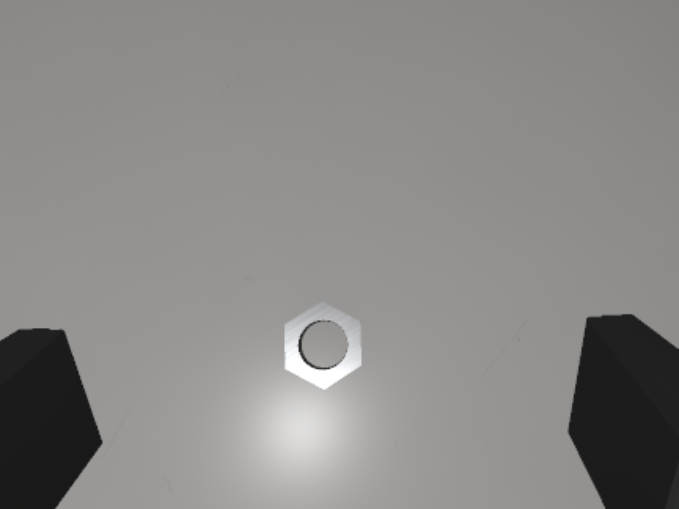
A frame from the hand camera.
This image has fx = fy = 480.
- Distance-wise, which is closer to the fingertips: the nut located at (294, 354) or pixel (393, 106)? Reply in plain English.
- The hand is nearer to either the nut located at (294, 354) or pixel (393, 106), and that one is the nut located at (294, 354).
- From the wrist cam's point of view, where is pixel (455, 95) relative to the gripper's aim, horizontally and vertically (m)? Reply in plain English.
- Getting the TCP in line with pixel (455, 95) takes 0.038 metres to the right and 0.036 metres up.
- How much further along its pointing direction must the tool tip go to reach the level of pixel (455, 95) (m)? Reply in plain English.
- The forward offset of pixel (455, 95) from the gripper's fingertips along the gripper's pointing direction is 0.140 metres.
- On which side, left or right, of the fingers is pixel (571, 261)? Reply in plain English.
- To grasp pixel (571, 261), the jaws have to slide right.
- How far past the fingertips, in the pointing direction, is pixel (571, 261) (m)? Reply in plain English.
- Projected onto the approach axis, the distance from the fingertips to pixel (571, 261) comes to 0.108 metres.
